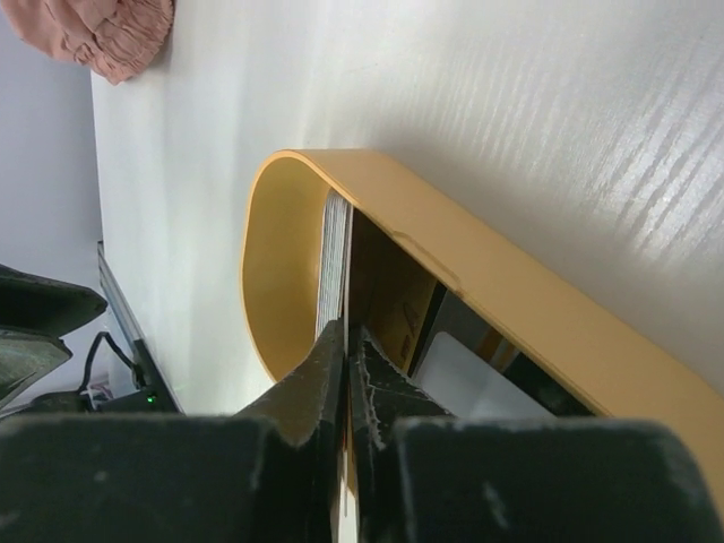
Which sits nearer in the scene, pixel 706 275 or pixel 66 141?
pixel 706 275

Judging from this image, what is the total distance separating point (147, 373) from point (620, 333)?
55.0 cm

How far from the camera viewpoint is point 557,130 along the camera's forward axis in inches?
5.40

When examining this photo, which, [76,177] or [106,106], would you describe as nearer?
[106,106]

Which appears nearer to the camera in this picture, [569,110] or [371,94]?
[569,110]

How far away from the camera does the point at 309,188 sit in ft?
0.667

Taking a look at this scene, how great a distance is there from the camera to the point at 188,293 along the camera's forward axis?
1.391 feet

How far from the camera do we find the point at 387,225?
13.2 centimetres

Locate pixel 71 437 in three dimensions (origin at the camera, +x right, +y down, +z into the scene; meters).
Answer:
(-0.020, 0.011, 0.032)

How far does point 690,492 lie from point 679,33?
0.116 meters

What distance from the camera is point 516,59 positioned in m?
0.143

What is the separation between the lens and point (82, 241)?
706 mm

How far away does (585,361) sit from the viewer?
0.109 meters

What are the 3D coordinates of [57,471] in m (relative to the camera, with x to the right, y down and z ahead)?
(-0.020, 0.013, 0.031)

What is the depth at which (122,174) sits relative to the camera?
53.2 centimetres

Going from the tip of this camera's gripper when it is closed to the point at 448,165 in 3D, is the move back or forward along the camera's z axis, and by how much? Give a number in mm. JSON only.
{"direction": "forward", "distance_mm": 21}

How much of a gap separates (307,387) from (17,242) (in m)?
0.728

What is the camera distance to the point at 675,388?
11.3cm

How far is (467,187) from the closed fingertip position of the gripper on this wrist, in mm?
63

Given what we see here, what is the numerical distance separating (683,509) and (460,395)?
0.116m

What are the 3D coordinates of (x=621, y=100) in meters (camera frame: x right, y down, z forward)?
(0.065, -0.043, 0.123)

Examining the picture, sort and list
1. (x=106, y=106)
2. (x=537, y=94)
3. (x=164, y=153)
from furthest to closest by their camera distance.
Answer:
(x=106, y=106)
(x=164, y=153)
(x=537, y=94)

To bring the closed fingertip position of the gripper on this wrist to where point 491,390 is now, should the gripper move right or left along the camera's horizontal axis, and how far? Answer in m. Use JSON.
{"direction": "right", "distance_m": 0.041}

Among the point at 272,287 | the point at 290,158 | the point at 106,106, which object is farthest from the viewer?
the point at 106,106

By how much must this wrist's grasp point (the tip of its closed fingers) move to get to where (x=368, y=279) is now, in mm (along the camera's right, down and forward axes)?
(7, -14, 28)

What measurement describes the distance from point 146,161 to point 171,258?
95 mm

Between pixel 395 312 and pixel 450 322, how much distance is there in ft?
0.115
